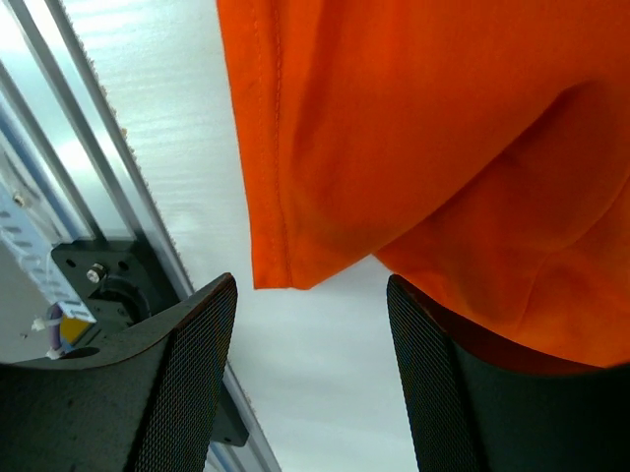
Looking down the gripper's axis, the fingertips are behind the orange fabric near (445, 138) by 10mm.
Aligning the TCP with the orange fabric requires a shift to the right.
